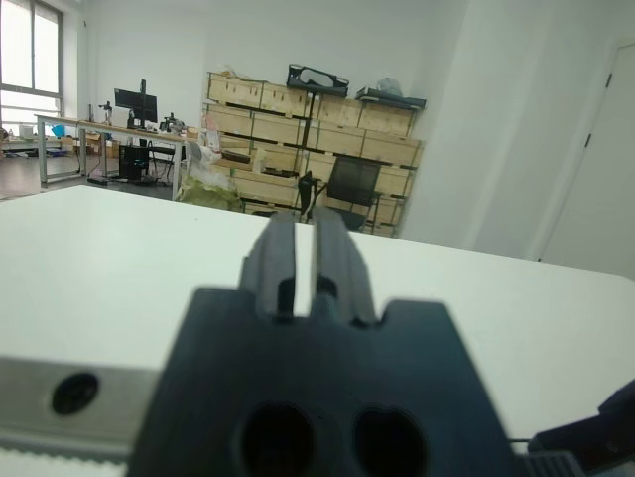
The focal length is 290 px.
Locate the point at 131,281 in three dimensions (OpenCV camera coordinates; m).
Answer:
(-0.196, 0.047, 0.334)

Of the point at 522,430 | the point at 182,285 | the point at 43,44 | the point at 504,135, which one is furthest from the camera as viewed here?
the point at 43,44

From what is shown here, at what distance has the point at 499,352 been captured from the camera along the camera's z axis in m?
0.329

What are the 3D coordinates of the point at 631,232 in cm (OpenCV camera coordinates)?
(191.2, -4.8, 162.7)

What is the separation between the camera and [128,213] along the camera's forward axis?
54.8 centimetres

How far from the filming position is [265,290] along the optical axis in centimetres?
7.2

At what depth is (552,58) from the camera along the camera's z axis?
77.70 inches

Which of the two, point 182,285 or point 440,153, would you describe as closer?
point 182,285

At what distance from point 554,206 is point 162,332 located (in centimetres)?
278.9

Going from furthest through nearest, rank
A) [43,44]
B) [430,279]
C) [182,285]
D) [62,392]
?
[43,44]
[430,279]
[182,285]
[62,392]

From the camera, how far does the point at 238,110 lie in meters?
2.756

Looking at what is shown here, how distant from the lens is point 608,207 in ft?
5.881

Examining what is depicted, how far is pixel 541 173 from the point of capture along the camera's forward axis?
2.158 metres

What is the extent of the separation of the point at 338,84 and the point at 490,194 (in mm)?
1547

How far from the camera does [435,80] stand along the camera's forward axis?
2.327 m

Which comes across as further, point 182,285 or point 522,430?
point 182,285

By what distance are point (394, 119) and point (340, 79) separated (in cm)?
60.4

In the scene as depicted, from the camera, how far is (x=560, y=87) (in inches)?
78.74

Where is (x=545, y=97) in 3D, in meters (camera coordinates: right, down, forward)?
(1.726, -1.013, 2.040)

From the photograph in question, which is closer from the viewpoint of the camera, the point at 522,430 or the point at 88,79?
the point at 522,430

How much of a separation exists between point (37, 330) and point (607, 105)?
2940 millimetres

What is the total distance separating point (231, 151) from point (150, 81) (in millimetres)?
2190

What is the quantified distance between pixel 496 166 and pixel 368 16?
1718 millimetres
